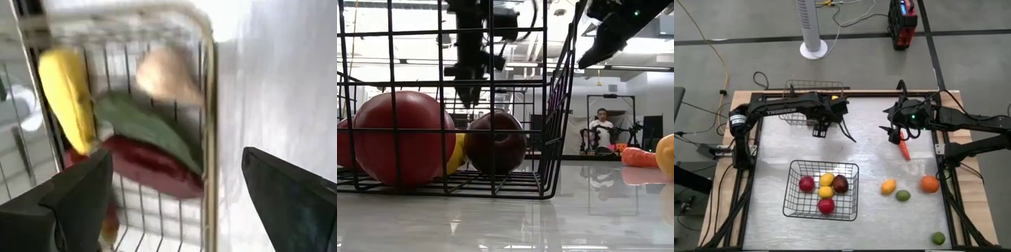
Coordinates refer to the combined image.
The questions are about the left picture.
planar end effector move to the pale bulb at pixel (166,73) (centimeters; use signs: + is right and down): [-0.1, -1.8]
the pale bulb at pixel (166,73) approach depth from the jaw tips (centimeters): 11.6
